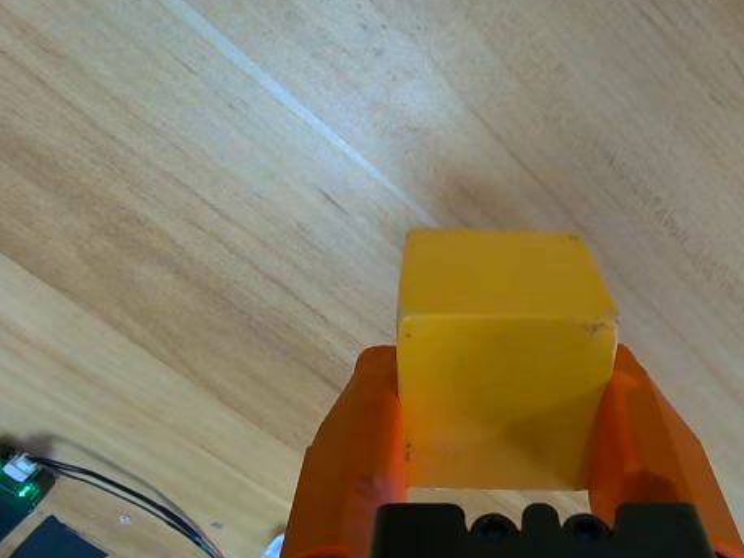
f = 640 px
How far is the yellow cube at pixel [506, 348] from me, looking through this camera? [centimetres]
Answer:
Roughly 11.8 cm
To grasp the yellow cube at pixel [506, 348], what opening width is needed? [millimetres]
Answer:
Roughly 40 mm
